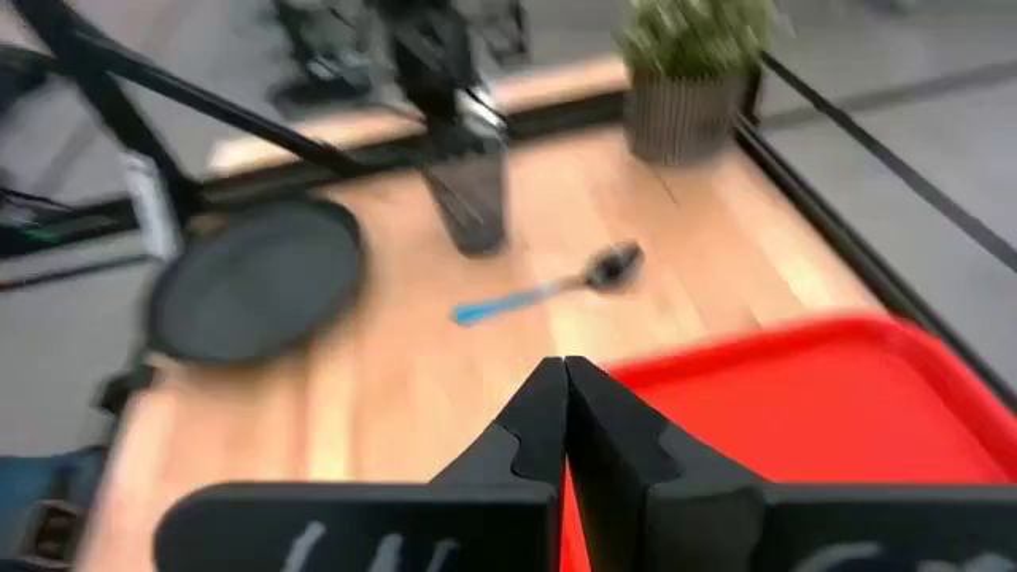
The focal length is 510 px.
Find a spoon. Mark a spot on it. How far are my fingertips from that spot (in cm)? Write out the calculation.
Where the fingertips would meet: at (560, 374), depth ≈ 10.9 cm
Spoon: at (612, 267), depth ≈ 51.6 cm
Forward = object depth - fingertip depth = 51.6 - 10.9 = 40.7 cm
Right of the fingertips ≈ 9.2 cm
Down from the fingertips ≈ -3.8 cm
Total distance = sqrt(forward^2 + right^2 + down^2) = sqrt(40.7^2 + 9.2^2 + (-3.8)^2) = 41.9 cm
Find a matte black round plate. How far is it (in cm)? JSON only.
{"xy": [262, 280], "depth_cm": 58.8}
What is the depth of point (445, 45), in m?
0.440
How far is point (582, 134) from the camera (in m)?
0.706
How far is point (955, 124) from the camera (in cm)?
188.6
